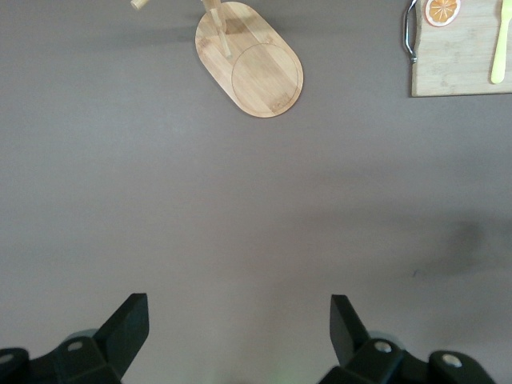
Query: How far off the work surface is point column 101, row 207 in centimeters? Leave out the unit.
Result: 0.0
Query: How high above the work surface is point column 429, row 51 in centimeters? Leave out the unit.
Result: 1.6
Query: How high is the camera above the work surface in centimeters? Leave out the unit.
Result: 59.2
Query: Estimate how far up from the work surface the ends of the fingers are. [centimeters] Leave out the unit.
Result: 44.0
